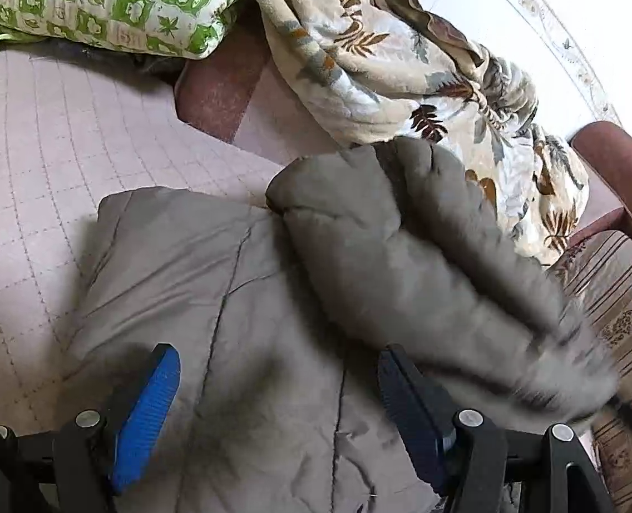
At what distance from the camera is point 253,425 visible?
137mm

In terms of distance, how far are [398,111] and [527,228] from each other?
37.0 cm

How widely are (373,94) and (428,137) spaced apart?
0.357 feet

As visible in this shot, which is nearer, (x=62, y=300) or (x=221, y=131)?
(x=62, y=300)

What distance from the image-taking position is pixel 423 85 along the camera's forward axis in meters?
0.418

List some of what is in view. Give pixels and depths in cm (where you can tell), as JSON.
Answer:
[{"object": "grey quilted jacket", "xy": [238, 332], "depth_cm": 15.4}, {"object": "maroon armrest", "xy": [627, 177]}, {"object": "leaf-patterned blanket", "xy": [383, 49], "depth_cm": 43.0}]

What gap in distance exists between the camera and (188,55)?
30.2 cm

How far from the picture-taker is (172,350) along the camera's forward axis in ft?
0.356

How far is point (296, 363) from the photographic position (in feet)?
0.530

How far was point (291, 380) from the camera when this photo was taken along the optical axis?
0.511 feet

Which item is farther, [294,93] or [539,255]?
[539,255]

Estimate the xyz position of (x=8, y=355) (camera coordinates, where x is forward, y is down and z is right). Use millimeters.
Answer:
(126, 56, -169)

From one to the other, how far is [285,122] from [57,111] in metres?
0.284

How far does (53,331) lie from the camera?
0.155 m

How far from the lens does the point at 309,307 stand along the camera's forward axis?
0.596 ft

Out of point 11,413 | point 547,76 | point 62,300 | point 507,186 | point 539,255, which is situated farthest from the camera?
point 547,76

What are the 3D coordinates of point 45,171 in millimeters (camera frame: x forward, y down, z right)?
(216, -73, -225)

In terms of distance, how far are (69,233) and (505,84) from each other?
75.1 cm
